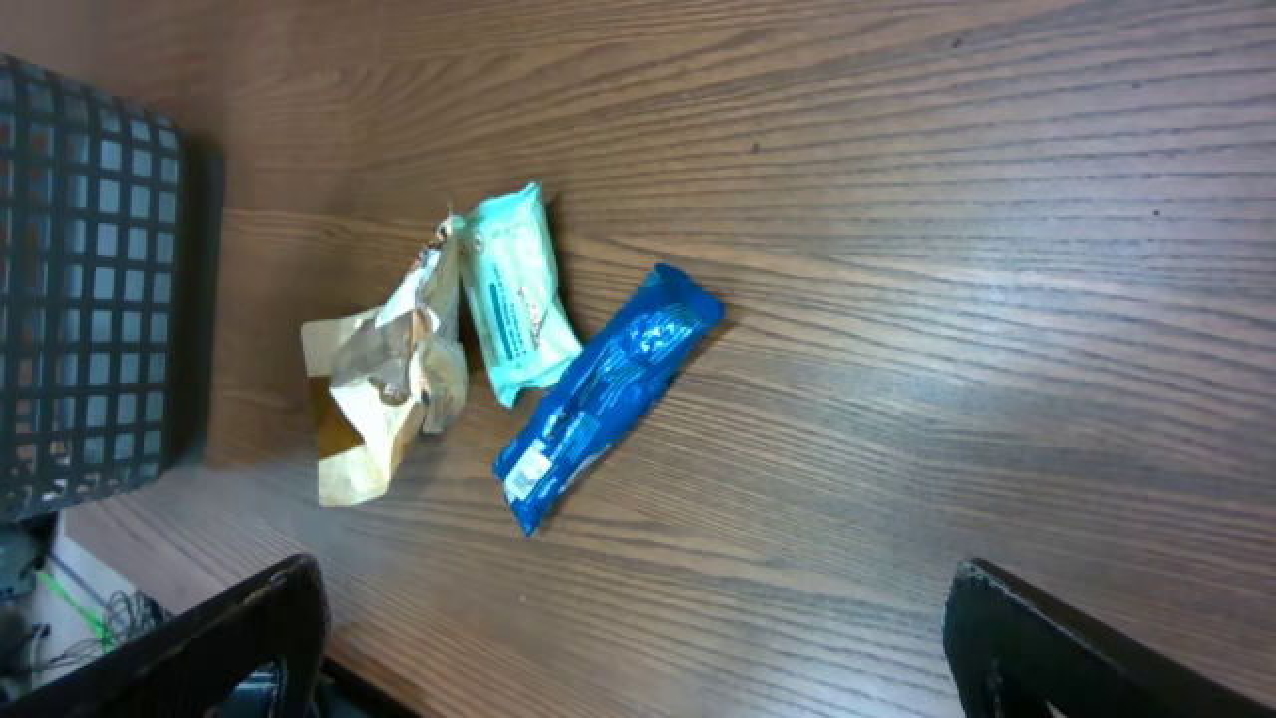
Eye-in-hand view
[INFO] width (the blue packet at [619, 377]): 4.7 centimeters
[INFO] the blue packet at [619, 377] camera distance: 35.2 centimeters
